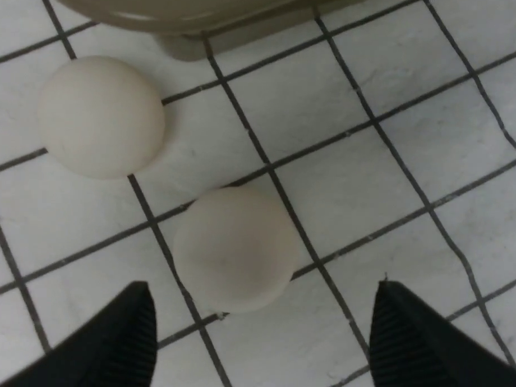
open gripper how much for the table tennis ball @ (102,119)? 4.1 cm
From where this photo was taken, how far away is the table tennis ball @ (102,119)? 16.1 cm
